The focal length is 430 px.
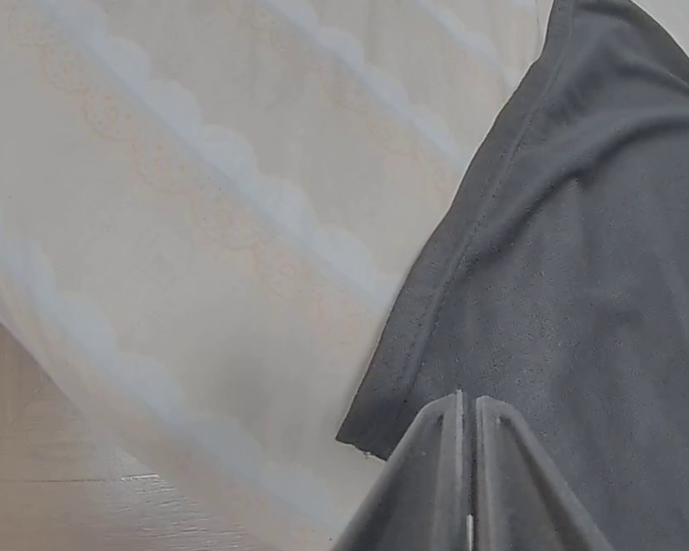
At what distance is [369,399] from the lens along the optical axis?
15.1cm

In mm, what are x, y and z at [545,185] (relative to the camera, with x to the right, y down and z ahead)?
(99, -43, 198)

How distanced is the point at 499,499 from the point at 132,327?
0.400 feet

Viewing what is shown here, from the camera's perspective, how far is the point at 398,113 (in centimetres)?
19.0

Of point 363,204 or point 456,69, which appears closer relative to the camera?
point 363,204

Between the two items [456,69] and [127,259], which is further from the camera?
[456,69]

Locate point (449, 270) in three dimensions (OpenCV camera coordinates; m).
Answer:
(0.041, -0.001, 0.171)

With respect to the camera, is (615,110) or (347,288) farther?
(615,110)

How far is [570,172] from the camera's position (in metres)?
0.206

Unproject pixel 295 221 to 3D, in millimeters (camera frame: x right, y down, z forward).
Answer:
(-18, -19, 163)

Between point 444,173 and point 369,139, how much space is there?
37mm

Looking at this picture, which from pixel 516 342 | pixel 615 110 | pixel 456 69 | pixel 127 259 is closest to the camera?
pixel 127 259

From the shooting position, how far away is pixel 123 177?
0.149 meters

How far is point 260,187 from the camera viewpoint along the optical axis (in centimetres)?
16.2

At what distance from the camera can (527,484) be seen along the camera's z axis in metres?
0.068

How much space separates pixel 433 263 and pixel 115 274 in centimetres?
11.4

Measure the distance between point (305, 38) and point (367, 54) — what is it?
3.1 centimetres

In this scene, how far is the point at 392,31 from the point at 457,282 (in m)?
0.136

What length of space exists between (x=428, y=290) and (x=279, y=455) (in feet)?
0.259

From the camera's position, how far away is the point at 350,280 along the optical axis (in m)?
0.164

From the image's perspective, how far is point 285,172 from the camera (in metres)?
0.166

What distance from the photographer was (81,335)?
0.143 metres

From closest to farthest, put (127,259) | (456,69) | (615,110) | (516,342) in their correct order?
(127,259) → (516,342) → (456,69) → (615,110)
